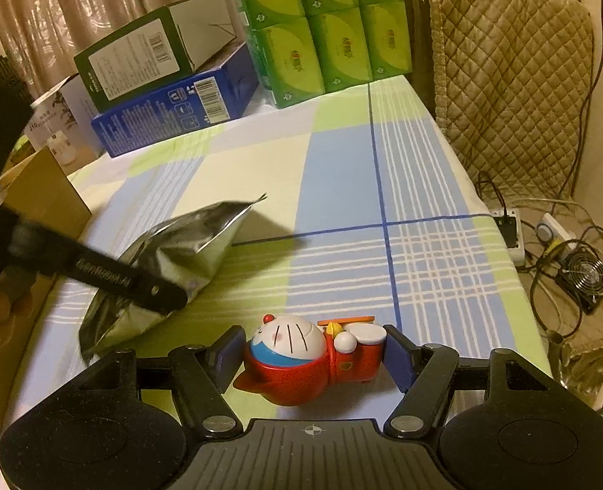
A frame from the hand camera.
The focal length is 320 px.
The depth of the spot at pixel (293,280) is 24 centimetres.
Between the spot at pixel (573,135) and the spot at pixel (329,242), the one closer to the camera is the spot at pixel (329,242).
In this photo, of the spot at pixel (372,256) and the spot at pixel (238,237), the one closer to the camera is the spot at pixel (372,256).
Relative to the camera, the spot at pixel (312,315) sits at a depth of 21 centimetres.
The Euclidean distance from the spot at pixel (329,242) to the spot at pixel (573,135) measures 68 centimetres.
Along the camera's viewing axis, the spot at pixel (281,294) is 23 centimetres out.
